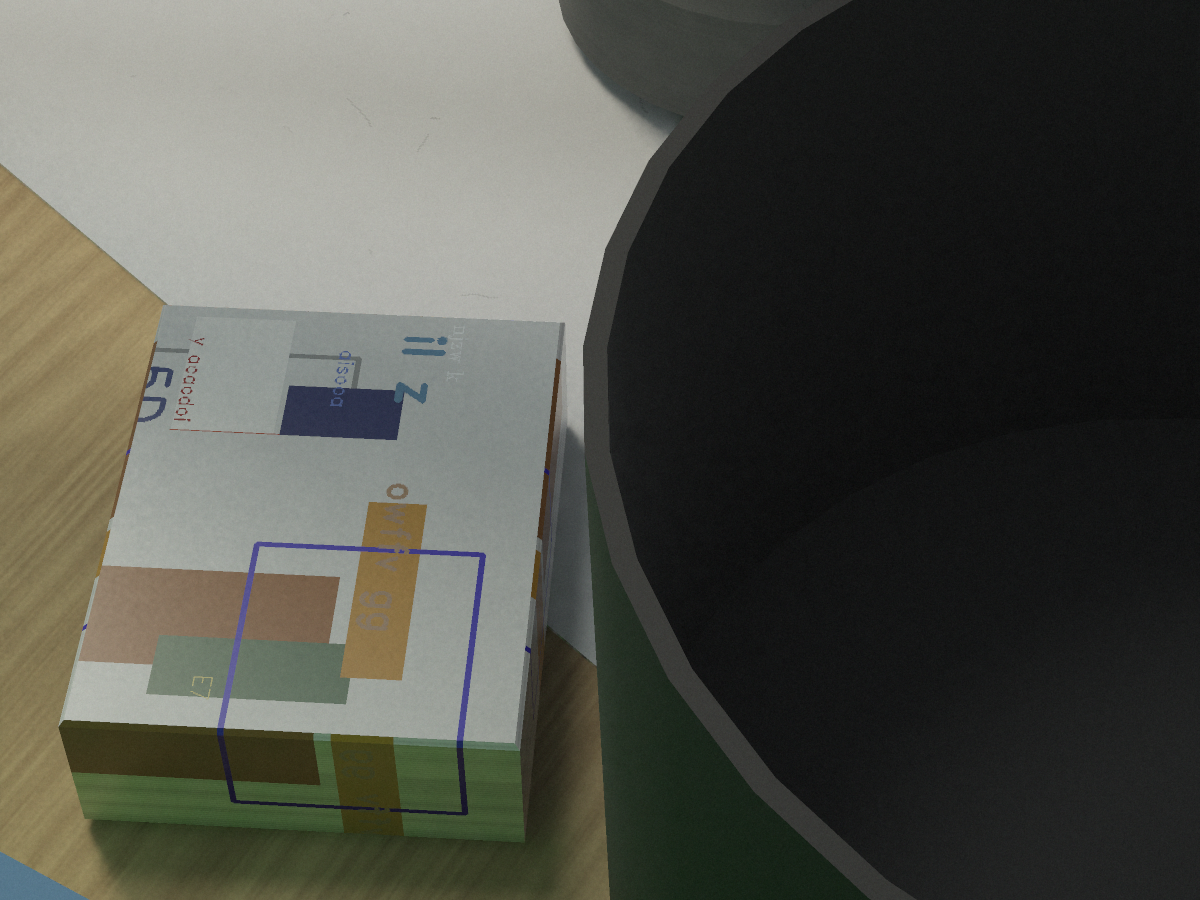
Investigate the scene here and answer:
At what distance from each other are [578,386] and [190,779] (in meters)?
0.113

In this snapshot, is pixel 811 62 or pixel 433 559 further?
pixel 433 559

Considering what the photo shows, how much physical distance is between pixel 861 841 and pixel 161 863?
0.361ft

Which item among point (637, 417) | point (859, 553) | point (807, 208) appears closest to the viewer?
point (637, 417)

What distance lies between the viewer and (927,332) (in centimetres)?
43.0

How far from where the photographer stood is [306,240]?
498 millimetres

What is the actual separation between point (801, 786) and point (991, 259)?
0.300 feet

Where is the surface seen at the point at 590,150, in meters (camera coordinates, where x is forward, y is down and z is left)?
(0.514, -0.060, 0.002)

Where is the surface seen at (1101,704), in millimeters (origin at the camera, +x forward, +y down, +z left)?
(420, 41, -81)

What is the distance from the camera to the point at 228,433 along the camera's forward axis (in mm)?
429

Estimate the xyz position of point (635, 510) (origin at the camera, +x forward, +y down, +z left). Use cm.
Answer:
(36.8, 0.9, -0.5)

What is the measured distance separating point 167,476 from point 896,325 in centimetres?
12.2

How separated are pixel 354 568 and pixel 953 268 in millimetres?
109

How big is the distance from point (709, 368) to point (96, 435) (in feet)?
0.441

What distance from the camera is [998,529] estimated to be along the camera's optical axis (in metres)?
0.444

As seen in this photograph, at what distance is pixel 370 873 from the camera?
405 mm

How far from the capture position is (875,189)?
397mm

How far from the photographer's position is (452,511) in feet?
1.370

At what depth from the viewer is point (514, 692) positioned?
0.394 meters

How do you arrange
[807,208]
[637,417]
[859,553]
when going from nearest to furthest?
[637,417] < [807,208] < [859,553]

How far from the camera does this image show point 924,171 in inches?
15.78

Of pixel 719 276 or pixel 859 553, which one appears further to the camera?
pixel 859 553
